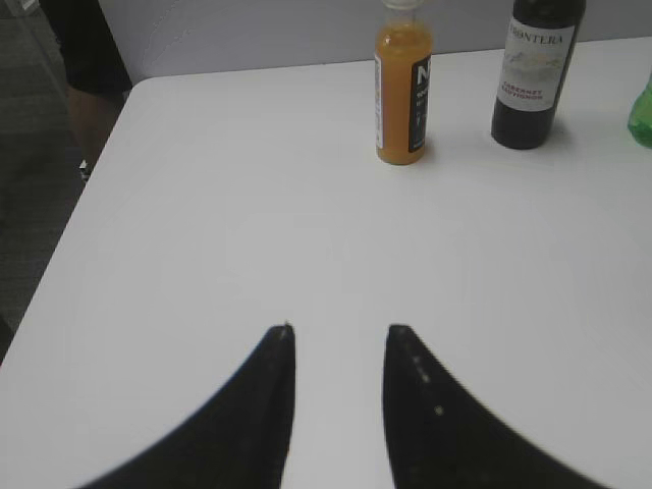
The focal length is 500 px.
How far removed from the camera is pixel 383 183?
48.7 cm

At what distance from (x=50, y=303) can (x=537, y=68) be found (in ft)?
1.51

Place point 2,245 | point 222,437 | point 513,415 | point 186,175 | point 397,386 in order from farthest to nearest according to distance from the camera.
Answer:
point 2,245 > point 186,175 > point 513,415 > point 397,386 > point 222,437

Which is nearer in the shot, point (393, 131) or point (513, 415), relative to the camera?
point (513, 415)

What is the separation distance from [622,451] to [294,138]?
39.5 centimetres

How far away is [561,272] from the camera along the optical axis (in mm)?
403

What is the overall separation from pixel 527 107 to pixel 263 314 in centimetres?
31.3

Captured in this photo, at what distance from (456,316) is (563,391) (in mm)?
85

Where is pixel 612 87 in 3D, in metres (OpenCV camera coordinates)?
(0.330, -0.162, 0.581)

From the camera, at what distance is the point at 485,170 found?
1.618 ft

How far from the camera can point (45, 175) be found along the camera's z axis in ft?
5.27

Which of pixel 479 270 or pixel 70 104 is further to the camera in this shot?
pixel 70 104

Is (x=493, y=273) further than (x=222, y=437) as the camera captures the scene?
Yes

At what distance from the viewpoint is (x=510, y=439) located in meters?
0.07

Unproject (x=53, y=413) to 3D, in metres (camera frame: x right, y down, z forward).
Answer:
(-0.185, 0.126, 0.344)

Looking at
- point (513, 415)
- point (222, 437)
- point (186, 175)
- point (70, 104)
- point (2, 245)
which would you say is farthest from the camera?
point (2, 245)

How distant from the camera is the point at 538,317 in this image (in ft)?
1.23

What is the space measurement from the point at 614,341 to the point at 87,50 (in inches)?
37.30

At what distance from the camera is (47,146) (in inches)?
67.55

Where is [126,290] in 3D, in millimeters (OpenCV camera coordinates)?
(-163, 51, 412)

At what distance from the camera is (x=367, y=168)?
0.50 metres

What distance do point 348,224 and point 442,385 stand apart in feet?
1.19

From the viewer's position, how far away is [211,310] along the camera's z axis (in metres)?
0.40
